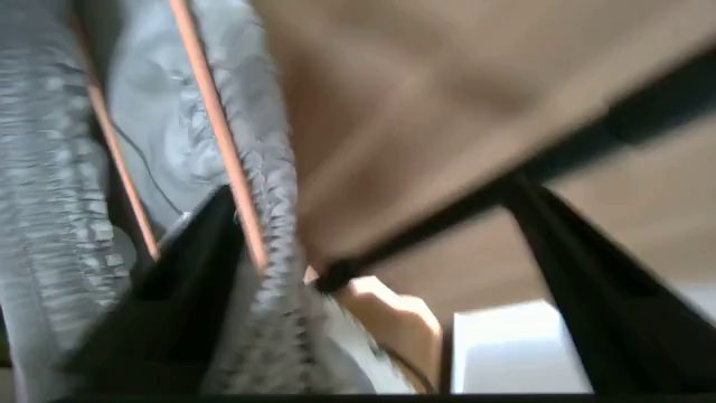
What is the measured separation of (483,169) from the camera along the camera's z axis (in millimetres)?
629

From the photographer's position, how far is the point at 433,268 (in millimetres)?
1040

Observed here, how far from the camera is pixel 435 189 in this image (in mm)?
701

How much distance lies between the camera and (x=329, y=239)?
0.963 metres
